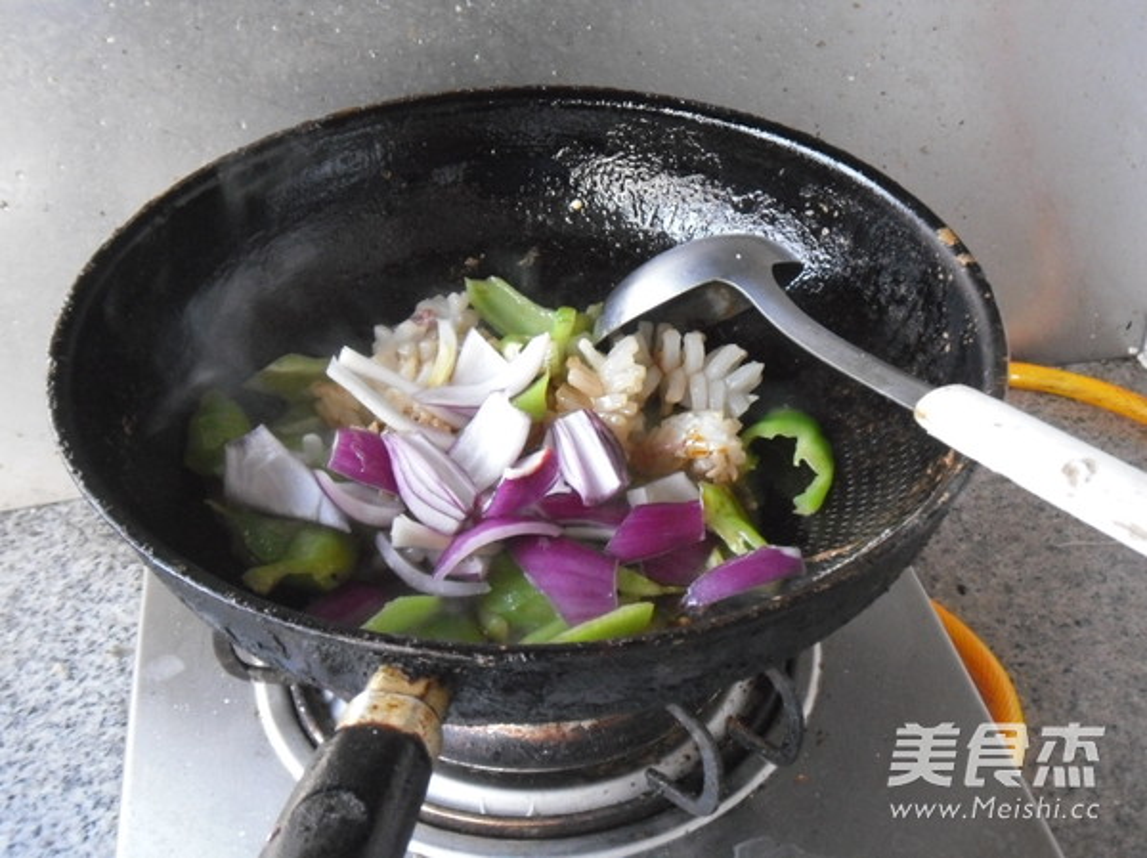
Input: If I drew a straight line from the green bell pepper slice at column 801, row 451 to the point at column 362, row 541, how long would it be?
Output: 15.5 centimeters
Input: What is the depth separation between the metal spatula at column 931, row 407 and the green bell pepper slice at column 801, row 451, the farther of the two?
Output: 10.3 centimeters
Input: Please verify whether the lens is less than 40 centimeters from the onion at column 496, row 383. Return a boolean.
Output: false
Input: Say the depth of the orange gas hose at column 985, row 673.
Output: 66.2 centimeters
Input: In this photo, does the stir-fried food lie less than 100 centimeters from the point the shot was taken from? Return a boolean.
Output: true
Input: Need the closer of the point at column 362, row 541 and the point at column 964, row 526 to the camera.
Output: the point at column 362, row 541
